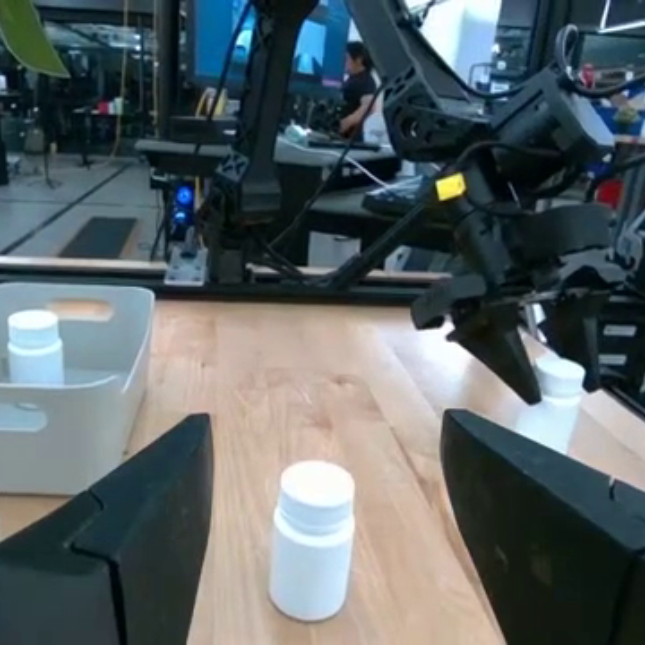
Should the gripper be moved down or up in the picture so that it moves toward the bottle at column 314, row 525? Down.
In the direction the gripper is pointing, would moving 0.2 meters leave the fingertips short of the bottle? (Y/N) N.
